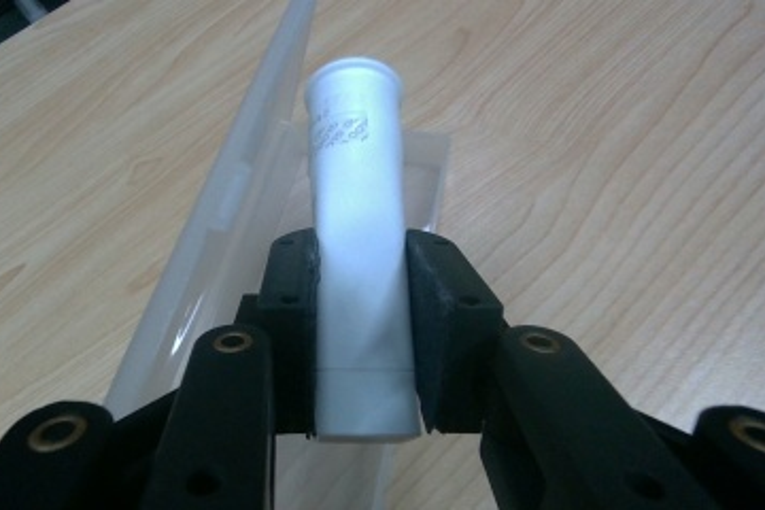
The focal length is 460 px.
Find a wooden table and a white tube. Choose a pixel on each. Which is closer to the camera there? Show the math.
Wooden table: at (26, 213), depth ≈ 23.9 cm
White tube: at (355, 256), depth ≈ 9.6 cm
Depths: 9.6 < 23.9
Closer to the camera: white tube
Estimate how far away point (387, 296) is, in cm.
9.4
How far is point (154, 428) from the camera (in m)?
0.067
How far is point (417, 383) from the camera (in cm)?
8.9
